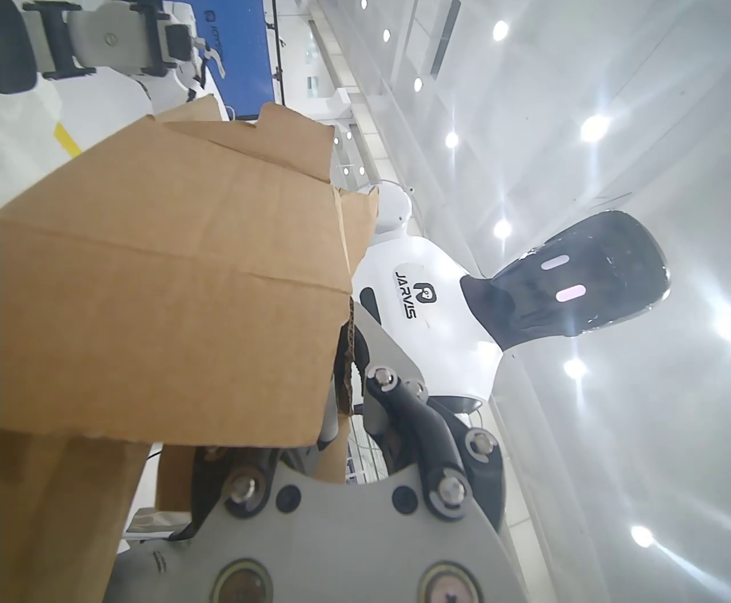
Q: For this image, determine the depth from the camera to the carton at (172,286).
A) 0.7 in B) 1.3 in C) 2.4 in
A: C) 2.4 in
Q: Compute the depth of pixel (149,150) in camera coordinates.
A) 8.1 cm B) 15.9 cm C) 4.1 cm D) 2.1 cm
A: A) 8.1 cm
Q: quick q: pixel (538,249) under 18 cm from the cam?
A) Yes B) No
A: B) No
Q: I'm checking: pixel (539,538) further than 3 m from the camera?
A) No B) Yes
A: B) Yes
